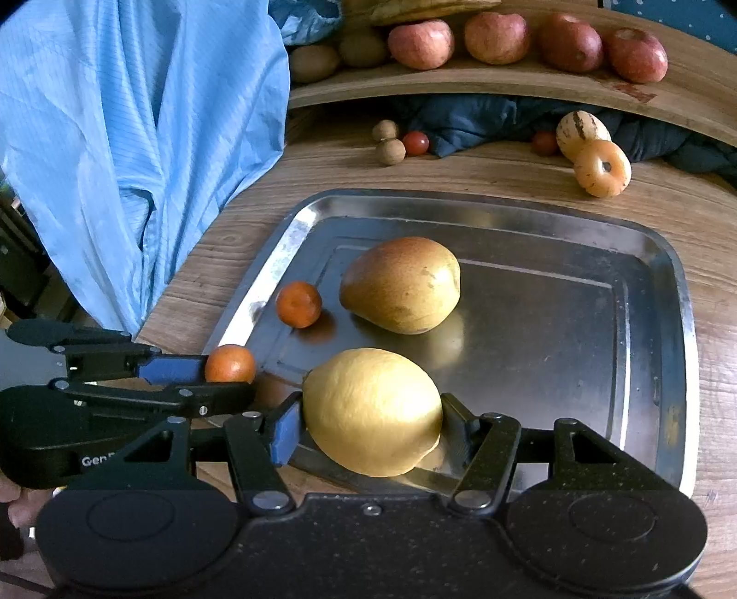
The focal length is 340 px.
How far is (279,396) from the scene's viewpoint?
20.3 cm

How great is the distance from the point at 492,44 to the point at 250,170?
29.1 cm

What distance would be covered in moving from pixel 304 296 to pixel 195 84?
272 millimetres

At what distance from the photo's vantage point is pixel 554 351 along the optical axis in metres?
0.17

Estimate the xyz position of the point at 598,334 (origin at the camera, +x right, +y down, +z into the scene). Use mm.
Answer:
(130, 10, 168)

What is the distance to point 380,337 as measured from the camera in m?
0.21

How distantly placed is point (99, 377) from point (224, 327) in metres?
0.10

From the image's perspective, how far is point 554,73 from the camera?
226 millimetres

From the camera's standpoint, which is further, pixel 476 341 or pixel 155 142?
pixel 155 142

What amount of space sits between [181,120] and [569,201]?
1.165 ft

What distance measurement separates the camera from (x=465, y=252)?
0.735ft

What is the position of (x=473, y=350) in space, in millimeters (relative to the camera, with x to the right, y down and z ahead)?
(56, 18, 186)

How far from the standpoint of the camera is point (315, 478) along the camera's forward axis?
0.17 m

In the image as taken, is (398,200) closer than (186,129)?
Yes

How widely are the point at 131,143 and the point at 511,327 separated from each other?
0.33 meters

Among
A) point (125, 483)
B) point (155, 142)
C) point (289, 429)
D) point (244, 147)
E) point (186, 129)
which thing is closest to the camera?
point (125, 483)

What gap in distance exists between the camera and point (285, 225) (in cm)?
26.6

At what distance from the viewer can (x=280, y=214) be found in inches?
12.01

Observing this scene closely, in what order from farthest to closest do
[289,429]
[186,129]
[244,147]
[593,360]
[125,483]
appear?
1. [244,147]
2. [186,129]
3. [593,360]
4. [289,429]
5. [125,483]

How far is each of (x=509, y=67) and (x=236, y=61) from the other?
0.27m

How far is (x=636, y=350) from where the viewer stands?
155 mm

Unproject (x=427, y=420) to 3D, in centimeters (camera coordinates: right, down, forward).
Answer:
(1.9, 3.6, 11.6)

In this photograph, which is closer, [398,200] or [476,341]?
[476,341]
